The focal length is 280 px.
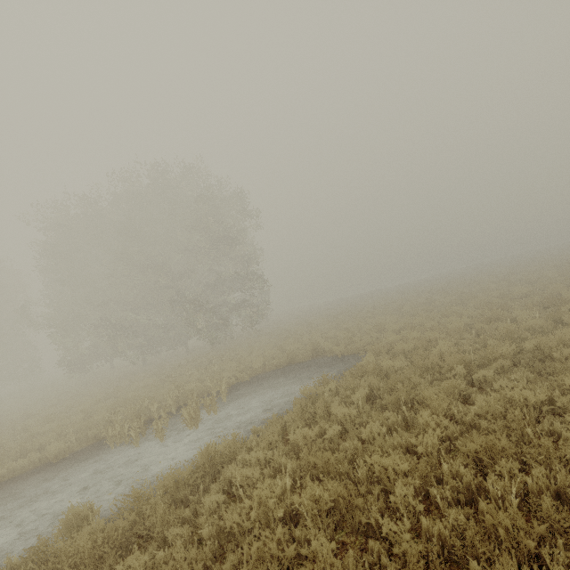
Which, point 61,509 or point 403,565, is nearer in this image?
point 403,565

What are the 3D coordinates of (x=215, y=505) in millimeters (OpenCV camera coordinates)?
(-1163, 3668, 4742)

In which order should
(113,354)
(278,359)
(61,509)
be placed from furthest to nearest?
(113,354)
(278,359)
(61,509)

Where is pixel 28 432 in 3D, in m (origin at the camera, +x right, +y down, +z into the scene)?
(-10.76, 6.17, 11.93)

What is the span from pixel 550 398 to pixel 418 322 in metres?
8.92

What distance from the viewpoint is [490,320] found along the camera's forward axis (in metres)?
11.8

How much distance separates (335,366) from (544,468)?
8427mm

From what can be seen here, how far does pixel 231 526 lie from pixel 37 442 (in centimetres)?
1054

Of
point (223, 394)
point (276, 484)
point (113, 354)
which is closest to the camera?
point (276, 484)

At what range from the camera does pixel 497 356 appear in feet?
24.8

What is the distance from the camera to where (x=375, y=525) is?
12.0 ft

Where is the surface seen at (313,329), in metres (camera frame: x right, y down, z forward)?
(2.07, 3.26, 21.05)

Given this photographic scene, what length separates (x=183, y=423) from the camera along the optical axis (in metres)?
9.12

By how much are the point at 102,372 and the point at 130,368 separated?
15.2 feet

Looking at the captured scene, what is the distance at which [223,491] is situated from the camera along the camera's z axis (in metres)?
5.36

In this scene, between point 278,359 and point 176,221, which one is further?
point 176,221

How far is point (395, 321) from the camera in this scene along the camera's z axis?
1745 cm

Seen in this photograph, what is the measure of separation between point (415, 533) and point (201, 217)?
23051 mm

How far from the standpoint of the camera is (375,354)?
11.0 meters

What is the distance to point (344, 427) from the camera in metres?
6.55

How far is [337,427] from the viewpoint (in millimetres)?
6016

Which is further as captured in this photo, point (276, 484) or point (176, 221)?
point (176, 221)
